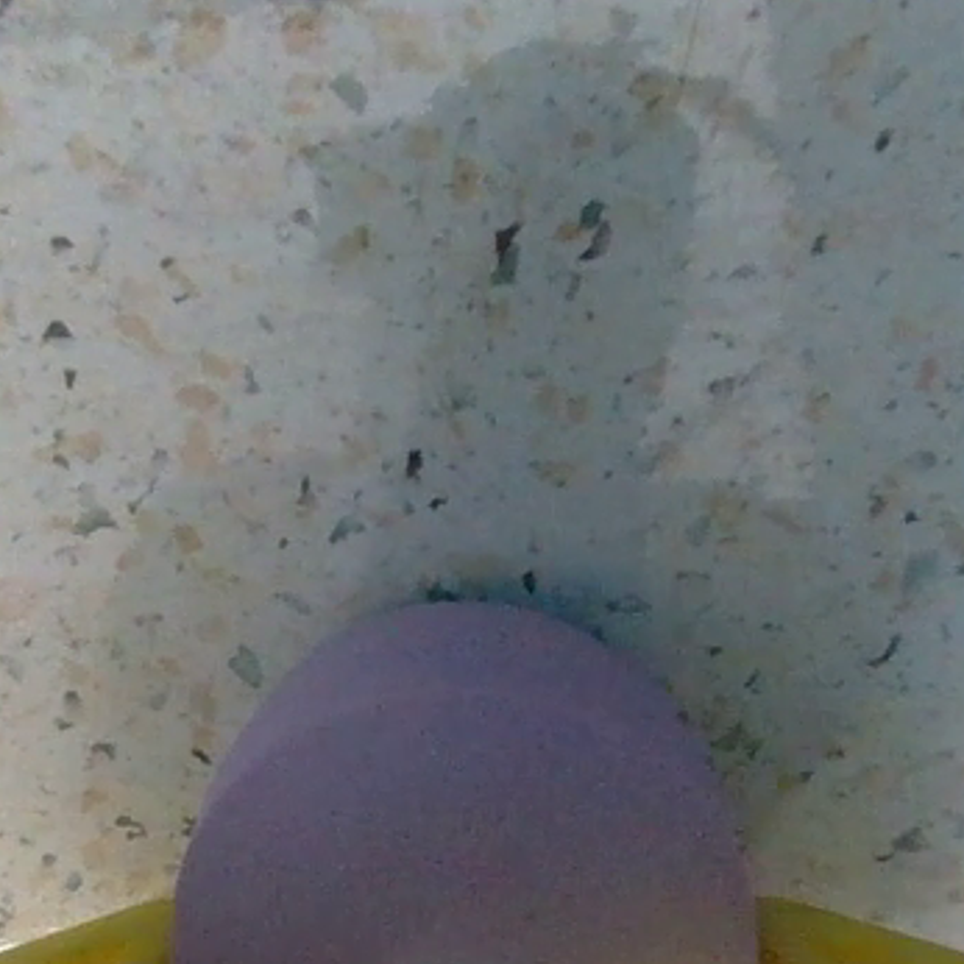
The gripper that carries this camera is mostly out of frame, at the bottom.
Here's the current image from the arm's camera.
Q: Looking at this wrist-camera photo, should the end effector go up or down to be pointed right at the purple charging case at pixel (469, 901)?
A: up
